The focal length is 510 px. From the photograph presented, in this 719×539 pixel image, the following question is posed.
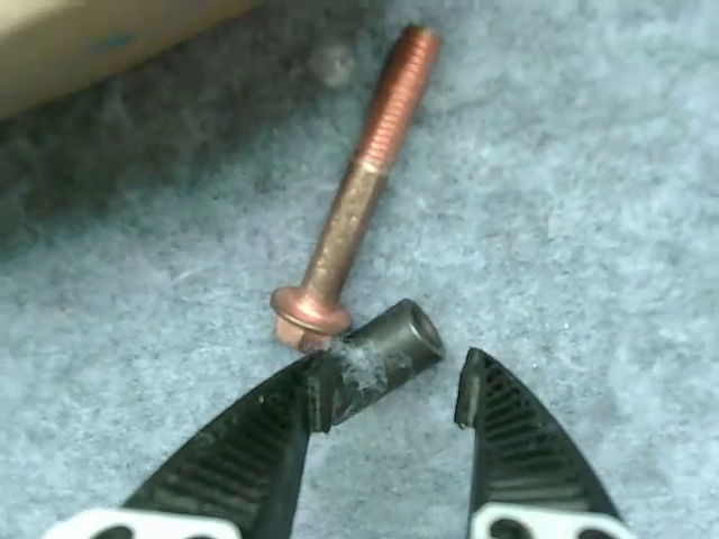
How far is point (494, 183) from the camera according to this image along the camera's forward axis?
0.12 m

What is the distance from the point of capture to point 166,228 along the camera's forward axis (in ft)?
0.40

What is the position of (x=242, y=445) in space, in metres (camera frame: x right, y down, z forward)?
(-0.024, 0.032, 0.093)

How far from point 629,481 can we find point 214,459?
12.3cm

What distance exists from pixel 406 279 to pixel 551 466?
0.05 metres

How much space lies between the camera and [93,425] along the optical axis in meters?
0.14

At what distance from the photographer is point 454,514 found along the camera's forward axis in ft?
0.51

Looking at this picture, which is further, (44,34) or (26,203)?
(26,203)

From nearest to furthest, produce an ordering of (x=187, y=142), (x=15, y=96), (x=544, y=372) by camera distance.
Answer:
(x=15, y=96) < (x=187, y=142) < (x=544, y=372)

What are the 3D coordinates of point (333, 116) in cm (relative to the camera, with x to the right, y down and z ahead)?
(-0.9, -3.4, 11.1)

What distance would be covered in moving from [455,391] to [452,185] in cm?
5.7

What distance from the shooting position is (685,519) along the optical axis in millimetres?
154

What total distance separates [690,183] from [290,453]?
0.343 feet

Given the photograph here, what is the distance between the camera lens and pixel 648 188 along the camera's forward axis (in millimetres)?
116

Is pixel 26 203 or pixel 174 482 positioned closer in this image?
pixel 174 482

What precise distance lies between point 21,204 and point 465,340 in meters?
0.11

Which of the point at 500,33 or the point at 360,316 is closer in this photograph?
the point at 500,33

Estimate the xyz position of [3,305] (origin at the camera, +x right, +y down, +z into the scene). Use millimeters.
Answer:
(-95, 9, 131)

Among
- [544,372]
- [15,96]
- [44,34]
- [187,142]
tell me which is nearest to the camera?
[44,34]

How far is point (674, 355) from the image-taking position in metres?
0.13

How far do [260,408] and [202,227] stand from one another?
0.05m

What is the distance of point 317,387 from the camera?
0.358 ft

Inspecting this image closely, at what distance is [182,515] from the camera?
7.6cm
